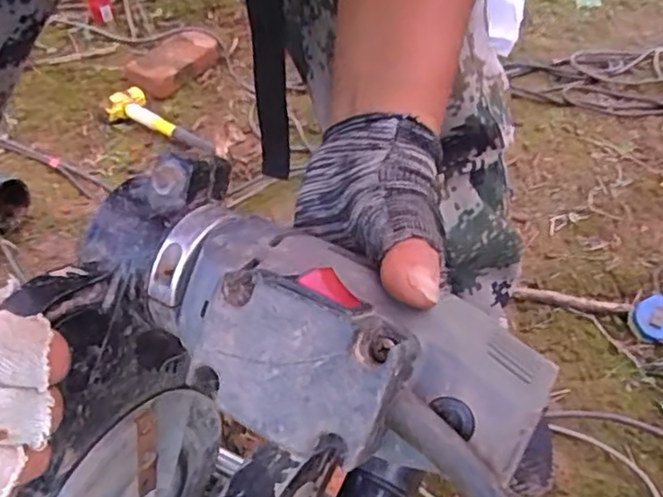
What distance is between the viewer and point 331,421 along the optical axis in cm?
22.0

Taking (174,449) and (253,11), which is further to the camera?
(253,11)

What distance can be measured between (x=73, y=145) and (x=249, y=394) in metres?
1.326

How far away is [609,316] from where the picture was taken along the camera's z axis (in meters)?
1.042

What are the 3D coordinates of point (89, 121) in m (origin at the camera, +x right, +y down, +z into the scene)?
(-0.551, -0.280, 1.472)

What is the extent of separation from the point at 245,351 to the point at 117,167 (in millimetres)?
1231

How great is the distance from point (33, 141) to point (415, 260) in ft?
4.484

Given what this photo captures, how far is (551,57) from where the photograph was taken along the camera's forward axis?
1.707m

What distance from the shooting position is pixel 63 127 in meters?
1.452

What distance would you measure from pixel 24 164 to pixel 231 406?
1.287 metres

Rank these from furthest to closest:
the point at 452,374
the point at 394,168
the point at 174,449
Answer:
the point at 174,449 > the point at 394,168 > the point at 452,374

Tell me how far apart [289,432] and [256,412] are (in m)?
0.015

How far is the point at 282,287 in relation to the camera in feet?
0.757

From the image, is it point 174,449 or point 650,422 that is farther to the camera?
point 650,422

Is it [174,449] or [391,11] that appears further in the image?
[174,449]

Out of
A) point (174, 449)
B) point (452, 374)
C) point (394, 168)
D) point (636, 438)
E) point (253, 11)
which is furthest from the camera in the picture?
point (636, 438)

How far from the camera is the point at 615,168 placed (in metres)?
1.356

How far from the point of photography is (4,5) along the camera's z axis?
58.0 cm

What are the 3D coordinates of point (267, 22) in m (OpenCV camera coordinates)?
(-0.055, -0.183, 0.557)

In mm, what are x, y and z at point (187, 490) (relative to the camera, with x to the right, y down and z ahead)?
(-105, 176, 448)

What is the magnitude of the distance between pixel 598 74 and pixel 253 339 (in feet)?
5.140

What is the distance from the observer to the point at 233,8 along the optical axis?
1.961 m

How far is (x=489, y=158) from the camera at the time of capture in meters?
0.595
